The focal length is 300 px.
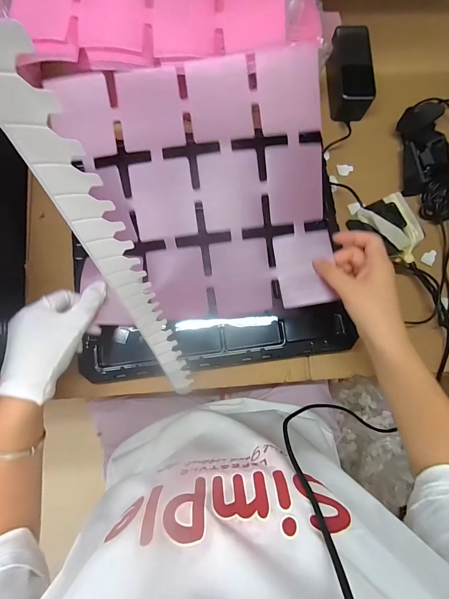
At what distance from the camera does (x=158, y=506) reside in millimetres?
263

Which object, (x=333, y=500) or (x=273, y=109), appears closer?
(x=333, y=500)

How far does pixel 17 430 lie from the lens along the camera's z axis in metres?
0.312

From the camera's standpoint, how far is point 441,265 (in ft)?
1.517

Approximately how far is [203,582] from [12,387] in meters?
0.237

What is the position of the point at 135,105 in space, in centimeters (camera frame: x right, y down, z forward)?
(-10.5, -22.8, 35.6)

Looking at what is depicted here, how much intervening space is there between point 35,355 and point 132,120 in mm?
284

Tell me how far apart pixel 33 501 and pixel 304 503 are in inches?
11.73

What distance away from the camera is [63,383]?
0.391m

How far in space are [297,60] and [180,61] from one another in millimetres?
135

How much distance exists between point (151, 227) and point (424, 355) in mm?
430

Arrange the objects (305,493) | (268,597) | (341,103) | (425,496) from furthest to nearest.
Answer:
(341,103)
(425,496)
(305,493)
(268,597)

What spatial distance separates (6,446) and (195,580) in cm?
23.1

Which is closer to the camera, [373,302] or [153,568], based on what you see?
[153,568]

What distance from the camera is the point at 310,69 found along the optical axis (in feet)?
1.147

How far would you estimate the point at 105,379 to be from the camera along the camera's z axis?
394 mm

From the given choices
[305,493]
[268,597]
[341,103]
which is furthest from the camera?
[341,103]

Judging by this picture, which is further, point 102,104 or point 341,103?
point 341,103

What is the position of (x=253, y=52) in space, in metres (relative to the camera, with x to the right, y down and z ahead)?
(0.032, -0.280, 0.342)

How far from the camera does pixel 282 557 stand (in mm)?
220

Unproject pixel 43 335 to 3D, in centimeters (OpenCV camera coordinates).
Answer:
(-18.7, 3.7, 31.2)

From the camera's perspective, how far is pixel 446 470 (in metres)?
0.309

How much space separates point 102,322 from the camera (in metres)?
0.378
